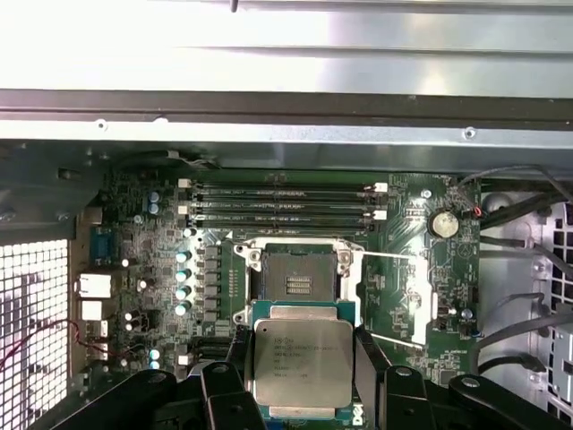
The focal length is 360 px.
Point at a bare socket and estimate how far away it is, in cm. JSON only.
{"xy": [295, 282], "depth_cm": 28.1}
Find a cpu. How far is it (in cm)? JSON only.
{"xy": [300, 363], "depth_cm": 15.2}
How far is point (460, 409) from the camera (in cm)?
9.9
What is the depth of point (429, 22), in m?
0.299
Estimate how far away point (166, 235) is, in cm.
28.5
